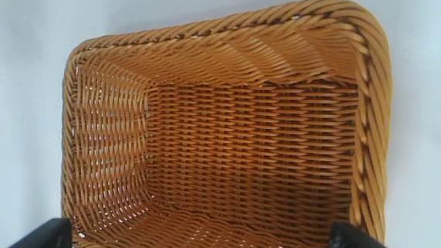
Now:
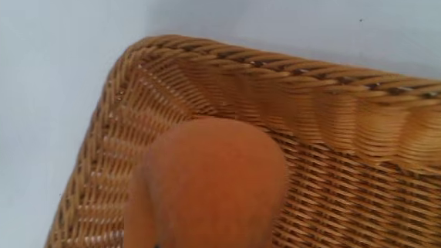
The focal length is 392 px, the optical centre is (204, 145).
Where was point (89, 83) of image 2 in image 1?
hidden
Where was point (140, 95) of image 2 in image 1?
[93, 89]
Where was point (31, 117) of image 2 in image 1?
[60, 129]
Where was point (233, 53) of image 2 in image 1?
[121, 39]
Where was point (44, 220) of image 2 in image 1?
hidden
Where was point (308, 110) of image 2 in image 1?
[190, 59]
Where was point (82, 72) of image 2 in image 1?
hidden
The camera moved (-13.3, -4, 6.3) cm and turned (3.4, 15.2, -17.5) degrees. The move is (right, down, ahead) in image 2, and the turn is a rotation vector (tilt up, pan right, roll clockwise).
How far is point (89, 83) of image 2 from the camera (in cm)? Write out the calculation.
In image 1: hidden, so can't triangulate
Estimated depth ≈ 36.3 cm
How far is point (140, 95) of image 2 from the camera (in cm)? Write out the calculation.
In image 1: (93, 89)
Lens distortion: small
With the camera's turn undone = (93, 89) rotated by (-3.4, -15.2, 17.5) degrees = (-6, 57)
Shift in x = -6 − 140 = -146 px
Pixels from centre = -6 − 204 = -210 px
Depth = (focal length × move right − pixels from centre × move ahead) ÷ shift = (392 × (-13.3) − (-210) × 6.3) ÷ (-146) = (-5213.6 − (-1323)) ÷ (-146) = -3890.6 ÷ (-146) = 26.6 cm
